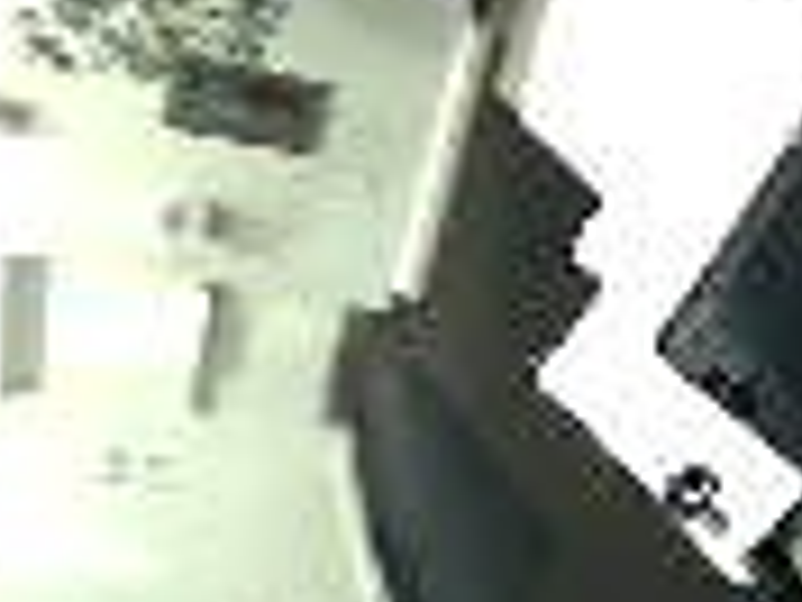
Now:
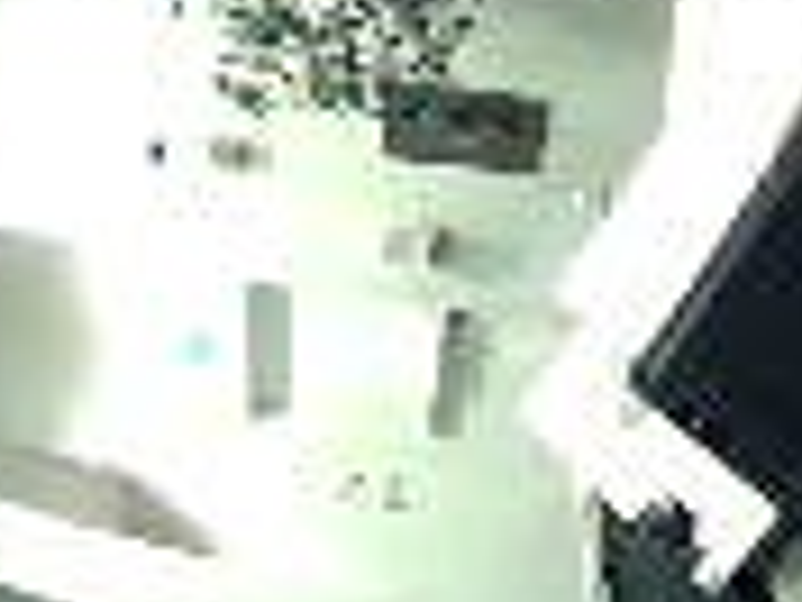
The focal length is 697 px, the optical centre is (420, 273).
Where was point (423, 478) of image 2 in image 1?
[185, 458]
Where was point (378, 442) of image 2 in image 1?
[137, 422]
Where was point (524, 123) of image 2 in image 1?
[304, 103]
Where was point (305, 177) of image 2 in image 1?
[81, 144]
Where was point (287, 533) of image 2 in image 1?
[44, 519]
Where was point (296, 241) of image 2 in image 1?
[67, 210]
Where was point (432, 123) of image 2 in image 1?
[216, 96]
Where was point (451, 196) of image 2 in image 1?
[229, 170]
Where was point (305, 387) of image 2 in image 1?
[59, 365]
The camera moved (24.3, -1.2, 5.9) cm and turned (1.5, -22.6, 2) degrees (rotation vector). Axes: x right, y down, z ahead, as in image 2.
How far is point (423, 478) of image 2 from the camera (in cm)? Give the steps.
Match in image 1: (185, 458)
Lens distortion: too large to triangulate
Estimated depth ≈ 391.3 cm
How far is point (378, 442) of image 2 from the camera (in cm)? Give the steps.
Match in image 1: (137, 422)
Lens distortion: too large to triangulate
Estimated depth ≈ 388.3 cm
